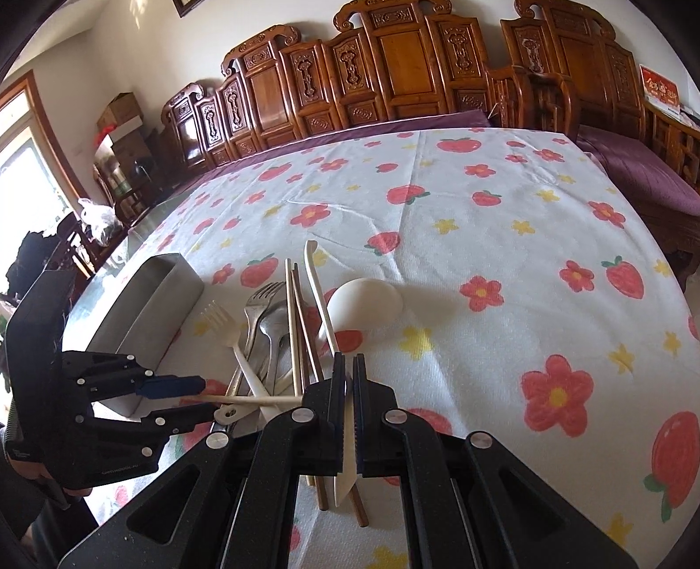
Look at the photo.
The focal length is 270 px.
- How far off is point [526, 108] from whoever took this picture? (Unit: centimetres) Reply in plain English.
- The depth of point [526, 108] is 42.2 centimetres.
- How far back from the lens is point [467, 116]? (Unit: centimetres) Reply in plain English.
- The camera is separated from point [467, 116] by 82.2 centimetres.
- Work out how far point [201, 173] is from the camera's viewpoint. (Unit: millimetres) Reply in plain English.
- The camera sees point [201, 173] at a depth of 1550 millimetres.
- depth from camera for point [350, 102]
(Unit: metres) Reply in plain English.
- The camera is separated from point [350, 102] by 1.038 metres.
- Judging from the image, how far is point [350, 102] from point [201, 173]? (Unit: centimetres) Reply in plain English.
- Point [350, 102] and point [201, 173] sit about 113.4 centimetres from each other.
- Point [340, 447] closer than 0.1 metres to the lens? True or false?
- True.
